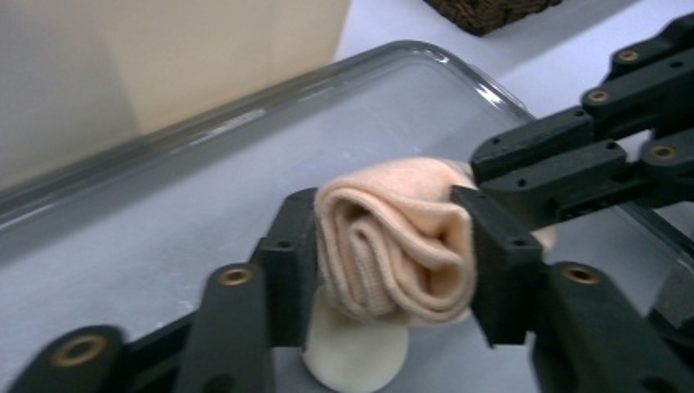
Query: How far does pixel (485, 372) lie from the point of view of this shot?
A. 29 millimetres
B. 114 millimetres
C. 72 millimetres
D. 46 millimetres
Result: B
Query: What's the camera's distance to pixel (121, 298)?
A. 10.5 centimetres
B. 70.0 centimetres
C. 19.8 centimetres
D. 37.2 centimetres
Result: A
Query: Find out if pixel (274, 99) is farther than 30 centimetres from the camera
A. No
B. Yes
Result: A
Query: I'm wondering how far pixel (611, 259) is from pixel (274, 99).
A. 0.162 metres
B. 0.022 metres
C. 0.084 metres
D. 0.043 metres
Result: A
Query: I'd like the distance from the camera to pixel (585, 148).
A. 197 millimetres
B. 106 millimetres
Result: B
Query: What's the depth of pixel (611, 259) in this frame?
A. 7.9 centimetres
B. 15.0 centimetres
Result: B
